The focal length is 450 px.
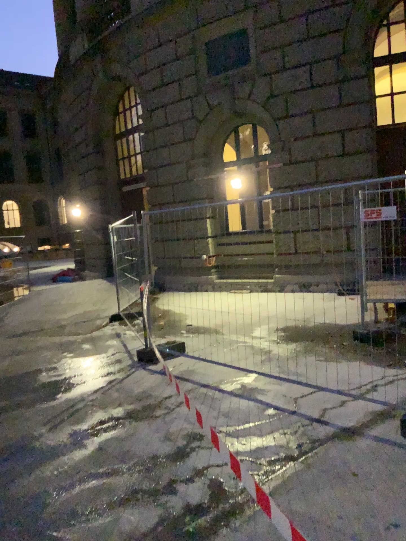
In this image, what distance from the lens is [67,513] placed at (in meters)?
2.70

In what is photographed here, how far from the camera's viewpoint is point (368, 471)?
2932 mm

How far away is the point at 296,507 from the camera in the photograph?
257 cm

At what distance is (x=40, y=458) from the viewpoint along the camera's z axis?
3.39m

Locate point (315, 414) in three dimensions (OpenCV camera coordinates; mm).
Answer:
(971, 1287, 3863)

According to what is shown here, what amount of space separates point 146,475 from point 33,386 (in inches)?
94.6

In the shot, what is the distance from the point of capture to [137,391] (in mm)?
4680

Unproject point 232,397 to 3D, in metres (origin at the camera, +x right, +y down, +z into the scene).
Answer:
(0.30, 1.28, 4.35)

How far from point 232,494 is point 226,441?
677mm

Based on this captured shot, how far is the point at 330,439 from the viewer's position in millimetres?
3398

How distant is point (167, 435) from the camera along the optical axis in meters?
3.66

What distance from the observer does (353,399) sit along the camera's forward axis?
163 inches

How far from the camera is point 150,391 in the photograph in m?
4.66

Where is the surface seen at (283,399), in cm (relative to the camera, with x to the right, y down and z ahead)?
(76, 127, 423)

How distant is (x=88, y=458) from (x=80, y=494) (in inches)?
18.3
